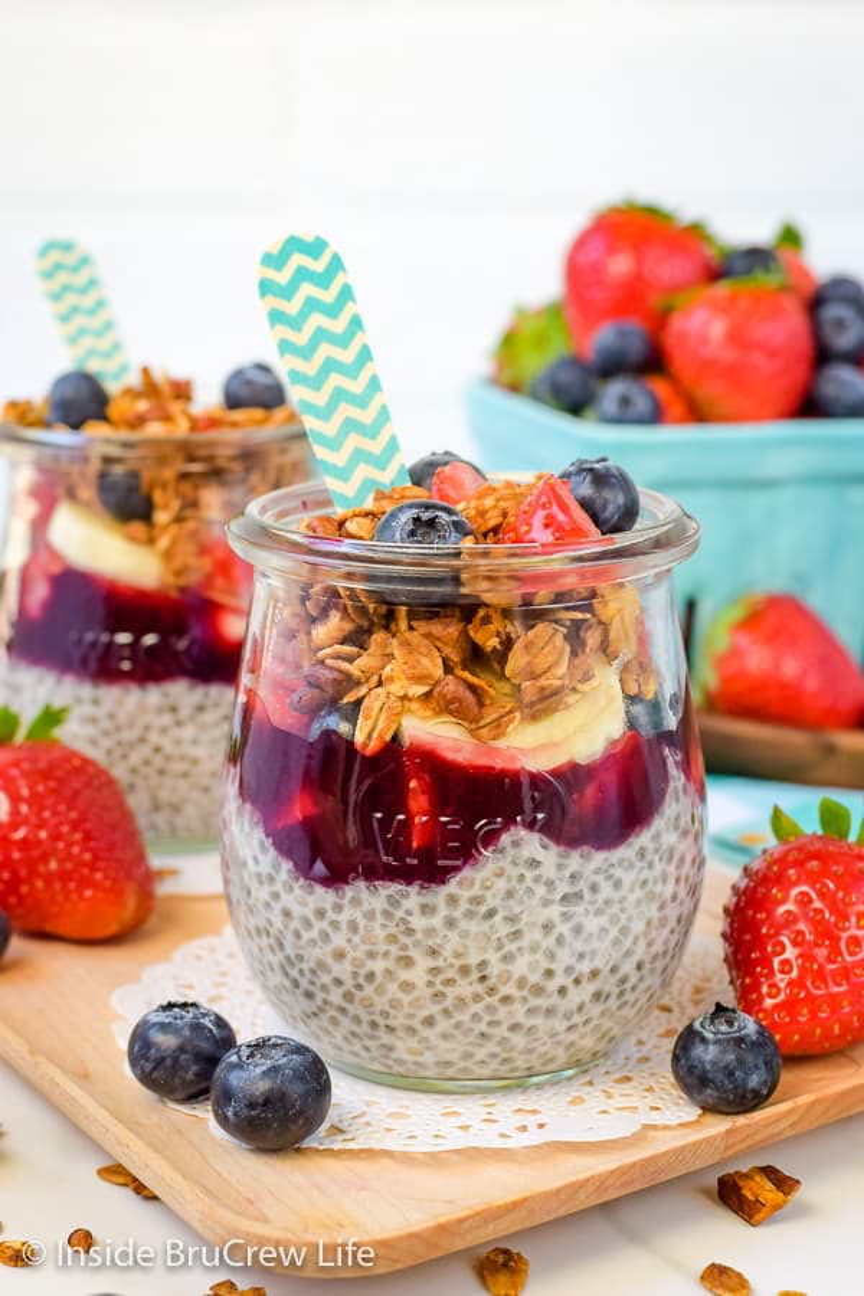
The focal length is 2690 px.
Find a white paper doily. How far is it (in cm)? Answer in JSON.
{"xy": [457, 1118], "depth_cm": 38.6}
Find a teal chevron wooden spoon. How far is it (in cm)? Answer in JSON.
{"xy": [330, 367], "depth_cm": 41.0}
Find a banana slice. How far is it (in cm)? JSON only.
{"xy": [549, 732], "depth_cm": 38.0}
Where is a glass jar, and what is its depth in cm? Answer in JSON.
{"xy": [464, 794], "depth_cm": 37.8}
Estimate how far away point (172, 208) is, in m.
0.814
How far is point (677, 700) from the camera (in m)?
0.402
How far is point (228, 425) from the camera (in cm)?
48.9
